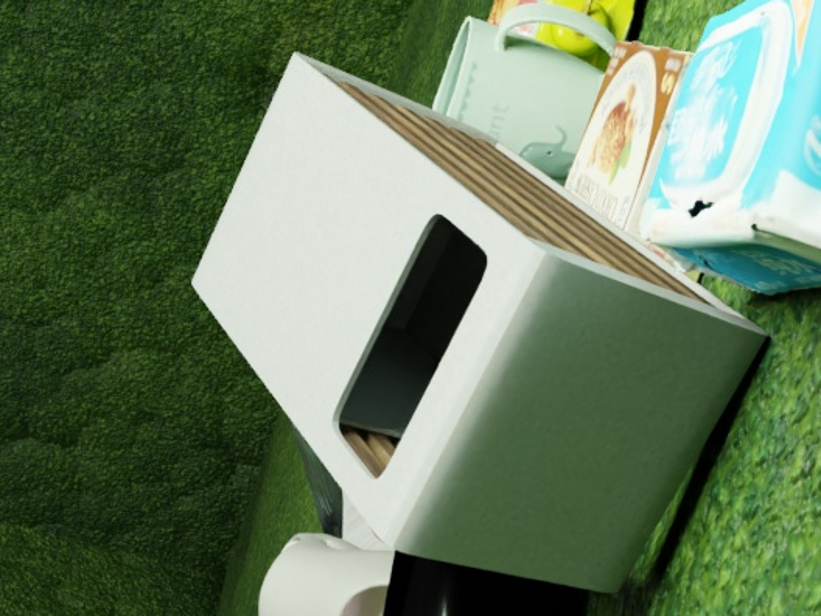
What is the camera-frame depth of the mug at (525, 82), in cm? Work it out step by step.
Edges: (560, 6), (506, 148)
True span across the view ≈ 8.7 cm
Span in pixels = sqrt((560 - 506)^2 + (148 - 6)^2) = 152 px
Focal length ≈ 1430 px
Distance from the camera = focal length * true span / span in pixels = 1430 * 8.7 / 152 = 81.8 cm
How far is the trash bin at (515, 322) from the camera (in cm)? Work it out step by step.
Edges: (223, 209), (686, 481)
True span across the view ≈ 22.1 cm
Span in pixels = sqrt((686 - 223)^2 + (481 - 209)^2) = 537 px
Distance from the camera = focal length * true span / span in pixels = 1430 * 22.1 / 537 = 58.9 cm
